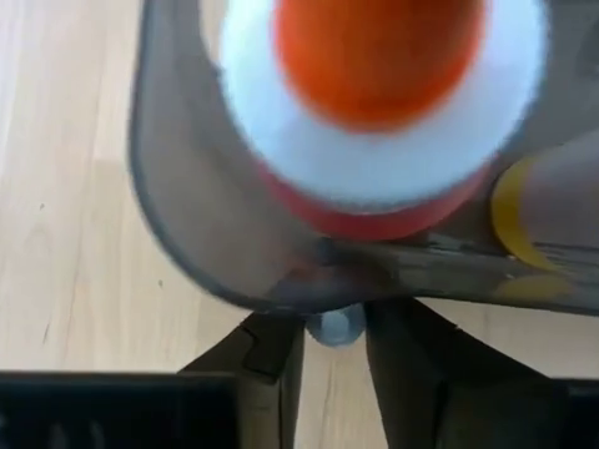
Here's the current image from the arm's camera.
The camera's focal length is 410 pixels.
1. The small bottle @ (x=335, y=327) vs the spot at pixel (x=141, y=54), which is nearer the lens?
The small bottle @ (x=335, y=327)
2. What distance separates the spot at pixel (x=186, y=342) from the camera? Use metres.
0.138 m
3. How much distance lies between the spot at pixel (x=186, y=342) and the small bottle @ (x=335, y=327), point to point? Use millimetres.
64 mm
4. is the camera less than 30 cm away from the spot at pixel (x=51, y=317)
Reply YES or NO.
YES
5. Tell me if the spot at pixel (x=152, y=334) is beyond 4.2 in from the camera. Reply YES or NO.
YES
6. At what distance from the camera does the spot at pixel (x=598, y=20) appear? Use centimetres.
12.3 cm
